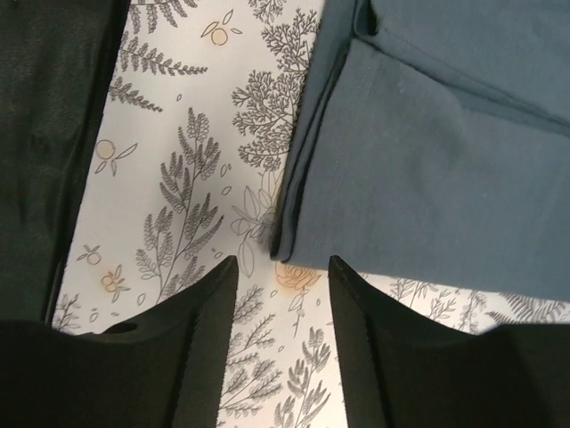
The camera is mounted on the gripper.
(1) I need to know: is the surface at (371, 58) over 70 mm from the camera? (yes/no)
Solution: yes
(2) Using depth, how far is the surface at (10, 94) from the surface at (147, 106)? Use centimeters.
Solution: The distance is about 5.2 cm.
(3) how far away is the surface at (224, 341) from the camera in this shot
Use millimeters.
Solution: The surface at (224, 341) sits about 114 mm away.
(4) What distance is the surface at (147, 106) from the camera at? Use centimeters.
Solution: 15.8 cm, roughly.
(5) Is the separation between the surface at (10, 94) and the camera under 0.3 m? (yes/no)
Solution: yes
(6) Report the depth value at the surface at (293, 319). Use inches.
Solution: Roughly 8.2 in from the viewpoint.
